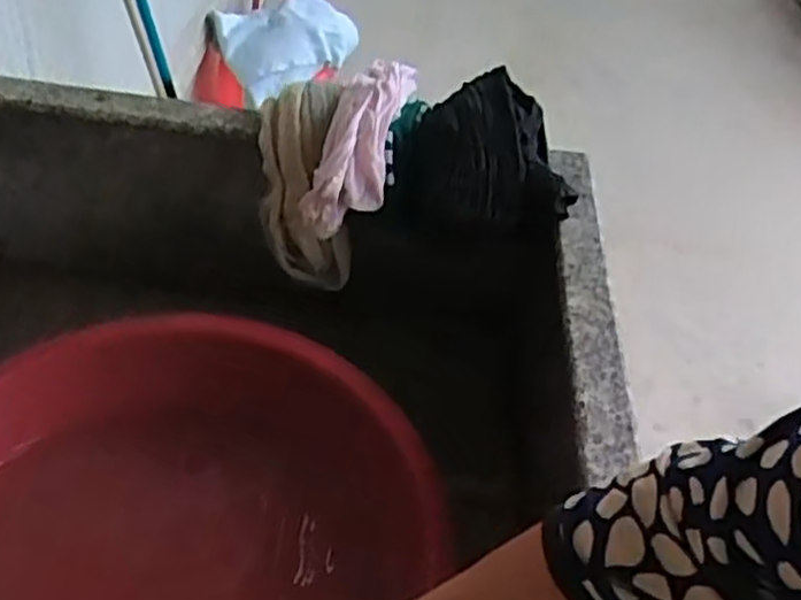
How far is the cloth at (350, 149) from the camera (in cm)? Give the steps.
Opposite edges: (392, 61), (324, 239)
Physical size ≈ 15.7 cm
Apparent size = sqrt((392 - 324)^2 + (239 - 61)^2) = 191 px
Focal length ≈ 840 px
Depth = focal length * physical size / apparent size = 840 * 15.7 / 191 = 69.0 cm
